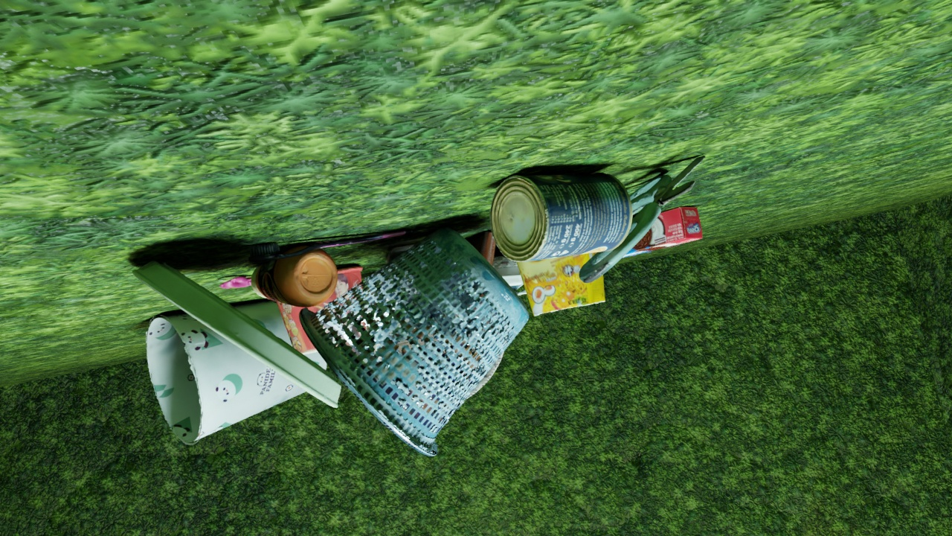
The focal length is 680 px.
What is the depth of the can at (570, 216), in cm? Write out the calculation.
Edges: (491, 218), (632, 215)
Actual span parallel to the image plane ≈ 12.6 cm
Span in pixels = sqrt((632 - 491)^2 + (218 - 215)^2) = 141 px
Depth = focal length * actual span / span in pixels = 680 * 12.6 / 141 = 60.8 cm
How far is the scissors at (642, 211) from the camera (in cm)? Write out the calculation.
Edges: (700, 156), (581, 280)
Actual span parallel to the image plane ≈ 17.8 cm
Span in pixels = sqrt((700 - 581)^2 + (280 - 156)^2) = 172 px
Depth = focal length * actual span / span in pixels = 680 * 17.8 / 172 = 70.4 cm
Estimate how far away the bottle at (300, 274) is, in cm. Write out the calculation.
Edges: (254, 289), (337, 270)
Actual span parallel to the image plane ≈ 9.6 cm
Span in pixels = sqrt((337 - 254)^2 + (289 - 270)^2) = 85 px
Depth = focal length * actual span / span in pixels = 680 * 9.6 / 85 = 76.8 cm
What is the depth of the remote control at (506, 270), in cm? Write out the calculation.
Edges: (497, 256), (522, 285)
Actual span parallel to the image plane ≈ 5.8 cm
Span in pixels = sqrt((522 - 497)^2 + (285 - 256)^2) = 38 px
Depth = focal length * actual span / span in pixels = 680 * 5.8 / 38 = 103.8 cm
